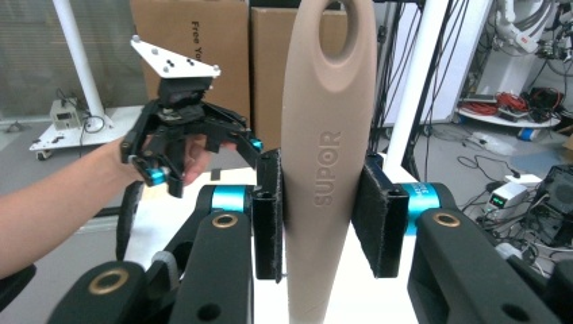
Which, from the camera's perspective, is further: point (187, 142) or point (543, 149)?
point (543, 149)

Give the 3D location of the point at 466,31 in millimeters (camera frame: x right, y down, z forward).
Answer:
(1366, -983, 2203)

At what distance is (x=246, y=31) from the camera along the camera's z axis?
1.71 m

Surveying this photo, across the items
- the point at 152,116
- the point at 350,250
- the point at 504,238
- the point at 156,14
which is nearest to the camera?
the point at 152,116

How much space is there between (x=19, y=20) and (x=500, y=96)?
363.7 centimetres

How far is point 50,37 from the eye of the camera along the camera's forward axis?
6.604 ft

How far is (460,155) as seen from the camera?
7.034 feet

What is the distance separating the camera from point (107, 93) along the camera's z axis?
8.267 feet

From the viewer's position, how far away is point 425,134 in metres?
2.42

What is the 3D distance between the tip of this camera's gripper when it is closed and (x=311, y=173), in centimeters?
2.3

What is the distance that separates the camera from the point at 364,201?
0.09m

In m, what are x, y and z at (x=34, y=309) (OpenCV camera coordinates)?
(-0.972, 0.573, 1.129)

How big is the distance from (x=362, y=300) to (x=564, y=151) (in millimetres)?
2787

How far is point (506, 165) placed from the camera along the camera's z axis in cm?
203.8

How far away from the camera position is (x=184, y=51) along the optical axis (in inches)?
65.82

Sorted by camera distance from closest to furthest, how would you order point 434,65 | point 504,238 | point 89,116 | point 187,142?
point 187,142, point 434,65, point 504,238, point 89,116

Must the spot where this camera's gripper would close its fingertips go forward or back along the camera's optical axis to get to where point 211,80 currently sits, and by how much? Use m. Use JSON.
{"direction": "forward", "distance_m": 0.199}

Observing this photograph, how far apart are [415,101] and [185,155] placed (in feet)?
0.90

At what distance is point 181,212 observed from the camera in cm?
53.1

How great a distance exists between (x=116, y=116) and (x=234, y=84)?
107.1cm

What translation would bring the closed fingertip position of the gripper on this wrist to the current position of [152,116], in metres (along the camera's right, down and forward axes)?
(-0.150, -0.054, 0.196)

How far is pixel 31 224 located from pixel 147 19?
150.8 cm

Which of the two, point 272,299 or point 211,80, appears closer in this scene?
point 211,80

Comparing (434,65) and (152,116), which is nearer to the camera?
(152,116)

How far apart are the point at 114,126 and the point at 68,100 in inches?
15.52

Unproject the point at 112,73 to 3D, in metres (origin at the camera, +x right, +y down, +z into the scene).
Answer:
(-1.460, -0.742, 2.457)

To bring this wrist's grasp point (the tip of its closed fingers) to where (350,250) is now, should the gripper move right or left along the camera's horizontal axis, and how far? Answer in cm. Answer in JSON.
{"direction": "right", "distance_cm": 9.0}
